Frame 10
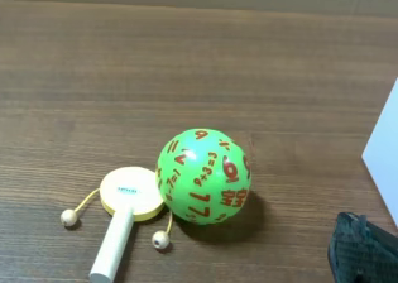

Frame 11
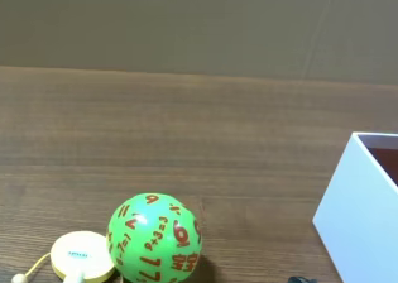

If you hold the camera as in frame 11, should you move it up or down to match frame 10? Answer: down
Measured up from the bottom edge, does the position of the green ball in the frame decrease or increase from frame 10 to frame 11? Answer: decrease
